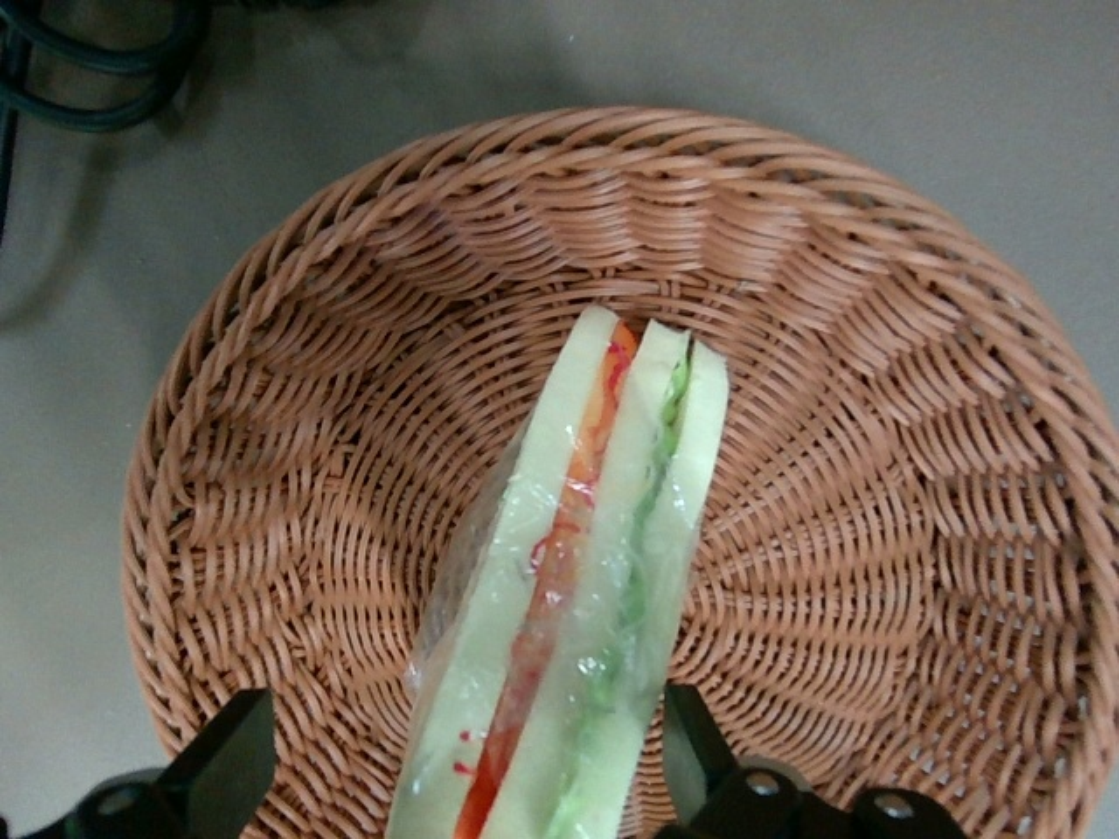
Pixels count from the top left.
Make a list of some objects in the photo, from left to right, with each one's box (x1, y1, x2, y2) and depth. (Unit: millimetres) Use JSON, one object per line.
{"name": "brown wicker basket", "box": [124, 108, 1119, 837], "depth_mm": 228}
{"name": "wrapped sandwich", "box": [388, 308, 727, 839], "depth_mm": 160}

